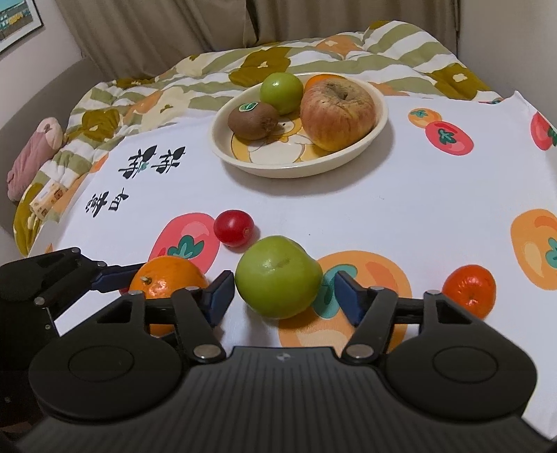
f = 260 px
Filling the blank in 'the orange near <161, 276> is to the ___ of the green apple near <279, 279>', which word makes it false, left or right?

right

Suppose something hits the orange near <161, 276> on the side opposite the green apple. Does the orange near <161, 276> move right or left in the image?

right

